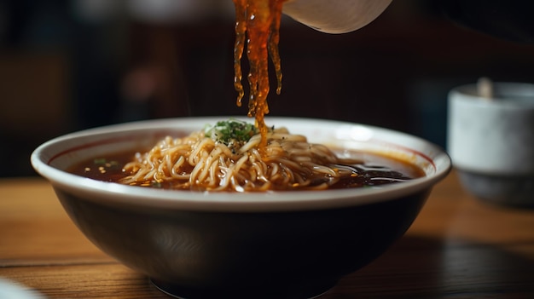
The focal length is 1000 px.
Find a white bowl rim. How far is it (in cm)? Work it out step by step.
Position in the image: (232, 198)
Edge pixels: (34, 167), (444, 177)
Span in pixels = sqrt((444 - 34)^2 + (177 - 167)^2) = 410 px
True span: about 17.2 cm
Distance = focal length * true span / span in pixels = 1000 * 17.2 / 410 = 42.0 cm
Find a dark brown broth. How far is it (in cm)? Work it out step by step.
Position in the image: (365, 169)
Edge pixels: (68, 169), (424, 175)
Span in pixels = sqrt((424 - 68)^2 + (175 - 169)^2) = 356 px
True span: about 18.7 cm
Distance = focal length * true span / span in pixels = 1000 * 18.7 / 356 = 52.5 cm
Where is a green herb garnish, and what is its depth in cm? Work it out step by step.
Position in the image: (231, 132)
Edge pixels: (204, 132), (258, 131)
Span in pixels = sqrt((258 - 204)^2 + (132 - 131)^2) = 54 px
True span: about 2.9 cm
Distance = focal length * true span / span in pixels = 1000 * 2.9 / 54 = 53.7 cm
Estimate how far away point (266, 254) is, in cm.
43.0
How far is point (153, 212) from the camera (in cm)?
42.3
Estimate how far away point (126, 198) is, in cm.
42.1
